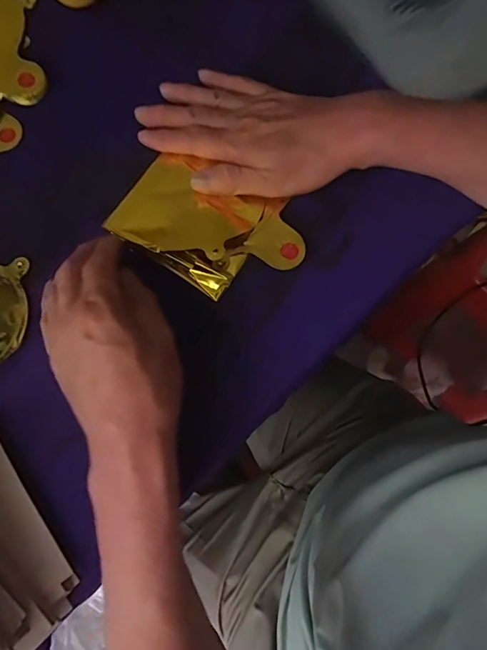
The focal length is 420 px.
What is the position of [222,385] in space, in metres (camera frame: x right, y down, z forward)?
(-0.019, 0.056, 0.387)

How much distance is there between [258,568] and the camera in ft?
1.654

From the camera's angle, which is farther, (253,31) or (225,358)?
(253,31)

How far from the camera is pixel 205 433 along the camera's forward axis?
378 millimetres

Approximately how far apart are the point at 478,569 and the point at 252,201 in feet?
1.059

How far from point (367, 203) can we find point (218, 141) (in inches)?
5.43

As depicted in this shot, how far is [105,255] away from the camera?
1.011ft

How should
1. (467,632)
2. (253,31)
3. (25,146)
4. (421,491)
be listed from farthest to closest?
(253,31)
(25,146)
(421,491)
(467,632)

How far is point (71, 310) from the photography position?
28.0 centimetres

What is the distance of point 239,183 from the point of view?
0.356m

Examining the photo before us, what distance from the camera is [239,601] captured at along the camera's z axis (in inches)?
19.67

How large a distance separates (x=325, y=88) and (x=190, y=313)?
0.272 m

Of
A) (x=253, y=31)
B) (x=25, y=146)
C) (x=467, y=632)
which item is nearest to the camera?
(x=467, y=632)

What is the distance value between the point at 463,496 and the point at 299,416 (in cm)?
28.1

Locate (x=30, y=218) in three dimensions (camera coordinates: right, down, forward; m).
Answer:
(-0.190, -0.095, 0.373)

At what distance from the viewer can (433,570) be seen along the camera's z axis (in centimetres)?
30.6

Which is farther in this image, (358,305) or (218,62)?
(218,62)

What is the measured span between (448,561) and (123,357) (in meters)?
0.271

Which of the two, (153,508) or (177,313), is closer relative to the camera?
(153,508)

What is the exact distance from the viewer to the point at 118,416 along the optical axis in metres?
0.262

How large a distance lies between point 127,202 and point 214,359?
159 millimetres

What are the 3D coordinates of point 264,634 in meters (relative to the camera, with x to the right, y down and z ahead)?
(0.023, 0.344, 0.466)

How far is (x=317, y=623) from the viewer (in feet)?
1.239
